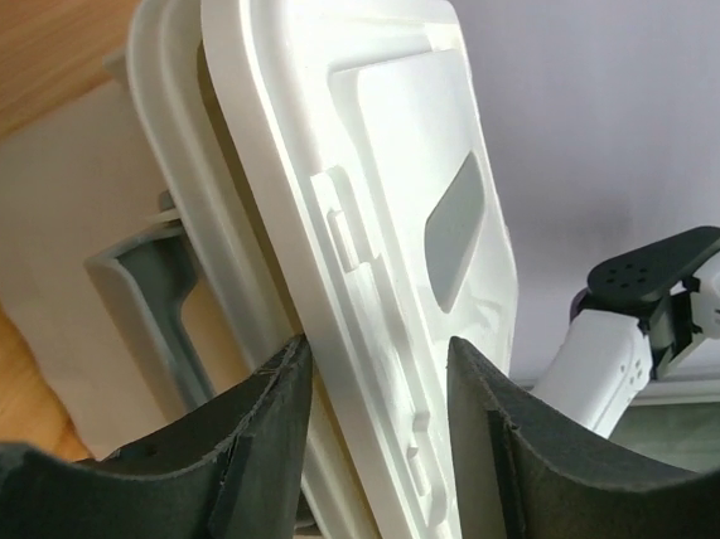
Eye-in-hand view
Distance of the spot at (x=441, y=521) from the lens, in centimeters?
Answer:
It's 17.6 cm away.
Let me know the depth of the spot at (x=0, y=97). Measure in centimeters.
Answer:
I'd estimate 24.1 cm.
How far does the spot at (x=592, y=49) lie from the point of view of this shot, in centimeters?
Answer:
I'd estimate 41.4 cm.
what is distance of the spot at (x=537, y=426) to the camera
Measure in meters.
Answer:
The camera is 0.085 m from the spot at (x=537, y=426).
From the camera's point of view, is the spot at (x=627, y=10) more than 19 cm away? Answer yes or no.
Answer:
yes
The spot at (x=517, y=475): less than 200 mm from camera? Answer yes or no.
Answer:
yes
